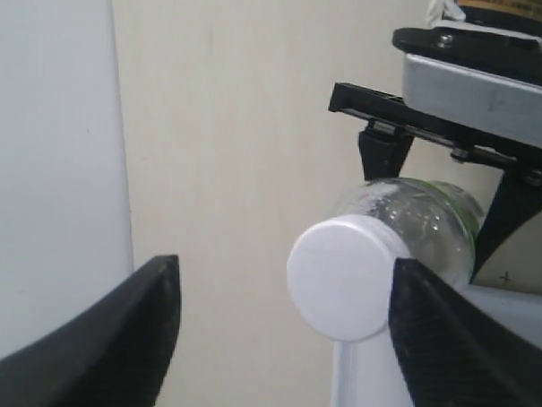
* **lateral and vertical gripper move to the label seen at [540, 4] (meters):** 0.12 right; 0.07 up
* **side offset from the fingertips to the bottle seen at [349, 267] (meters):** 0.02 right
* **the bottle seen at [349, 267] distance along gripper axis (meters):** 0.02
